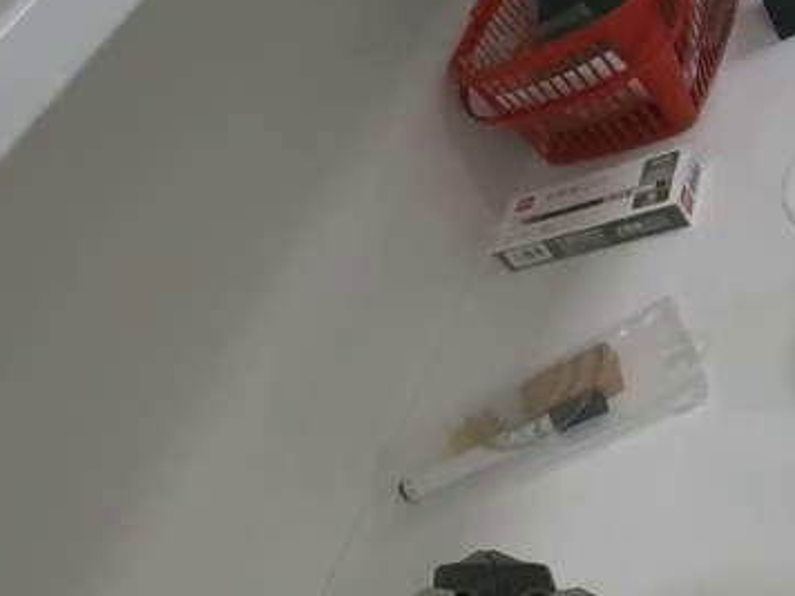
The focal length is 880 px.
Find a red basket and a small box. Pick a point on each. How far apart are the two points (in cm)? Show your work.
Red basket: at (624, 83), depth ≈ 60.0 cm
Small box: at (637, 197), depth ≈ 58.1 cm
Gap across the image ≈ 8.2 cm
Depth gap = 60.0 − 58.1 = 1.9 cm
Distance = √(gap across the image² + depth gap²) = √(8.2² + 1.9²) = 8.4 cm
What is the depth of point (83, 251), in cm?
46.7
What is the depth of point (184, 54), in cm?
52.0
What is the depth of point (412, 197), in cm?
65.0
